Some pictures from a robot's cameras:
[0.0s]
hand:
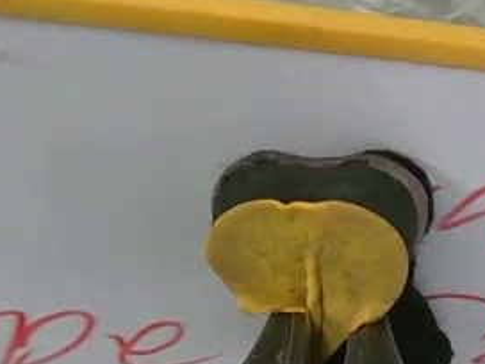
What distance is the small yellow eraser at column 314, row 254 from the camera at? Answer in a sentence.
The distance between the lens and the small yellow eraser at column 314, row 254 is 0.13 meters.
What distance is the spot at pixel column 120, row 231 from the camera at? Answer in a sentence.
From the lens, the spot at pixel column 120, row 231 is about 0.15 meters away.
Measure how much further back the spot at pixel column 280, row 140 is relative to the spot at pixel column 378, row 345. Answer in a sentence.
Behind the spot at pixel column 378, row 345, at a greater camera distance, sits the spot at pixel column 280, row 140, by 0.03 meters.
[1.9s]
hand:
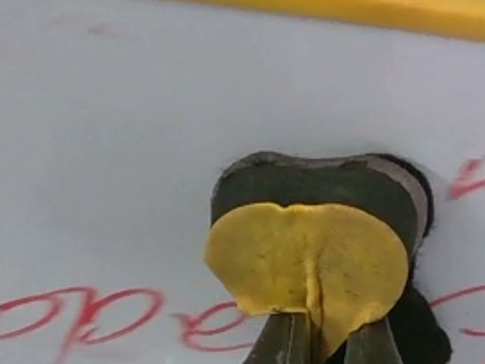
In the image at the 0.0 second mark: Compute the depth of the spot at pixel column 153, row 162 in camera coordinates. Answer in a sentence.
In camera coordinates, the spot at pixel column 153, row 162 has a depth of 0.15 meters.
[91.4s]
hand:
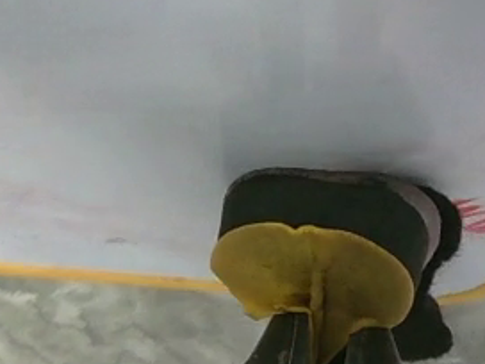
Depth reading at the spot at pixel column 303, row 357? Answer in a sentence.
In camera coordinates, the spot at pixel column 303, row 357 has a depth of 0.11 meters.
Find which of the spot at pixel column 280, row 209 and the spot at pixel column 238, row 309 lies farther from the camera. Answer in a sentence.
Between the spot at pixel column 280, row 209 and the spot at pixel column 238, row 309, the object deeper in the scene is the spot at pixel column 238, row 309.
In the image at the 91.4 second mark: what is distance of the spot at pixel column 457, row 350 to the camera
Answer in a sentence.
The photo places the spot at pixel column 457, row 350 at a depth of 0.22 meters.
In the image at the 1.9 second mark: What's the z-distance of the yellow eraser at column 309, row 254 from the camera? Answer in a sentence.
Along the camera's viewing axis, the yellow eraser at column 309, row 254 is 0.13 meters out.
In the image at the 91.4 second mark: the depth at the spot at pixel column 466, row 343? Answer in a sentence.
The z-distance from the camera to the spot at pixel column 466, row 343 is 0.22 meters.
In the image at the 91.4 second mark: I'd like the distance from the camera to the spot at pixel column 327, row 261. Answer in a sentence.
The spot at pixel column 327, row 261 sits 0.12 meters from the camera.
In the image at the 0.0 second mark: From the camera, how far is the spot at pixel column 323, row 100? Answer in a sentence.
The camera is separated from the spot at pixel column 323, row 100 by 0.13 meters.
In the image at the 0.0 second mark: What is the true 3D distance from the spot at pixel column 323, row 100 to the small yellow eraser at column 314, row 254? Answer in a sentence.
Measured point to point, the spot at pixel column 323, row 100 and the small yellow eraser at column 314, row 254 are 0.03 meters apart.
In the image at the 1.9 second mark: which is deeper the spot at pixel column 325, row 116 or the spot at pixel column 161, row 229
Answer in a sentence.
Between the spot at pixel column 325, row 116 and the spot at pixel column 161, row 229, the object deeper in the scene is the spot at pixel column 161, row 229.
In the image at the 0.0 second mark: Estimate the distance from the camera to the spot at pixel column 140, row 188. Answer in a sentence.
The range from the camera to the spot at pixel column 140, row 188 is 0.15 meters.
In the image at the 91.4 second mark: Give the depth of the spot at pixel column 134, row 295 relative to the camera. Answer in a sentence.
In camera coordinates, the spot at pixel column 134, row 295 has a depth of 0.20 meters.
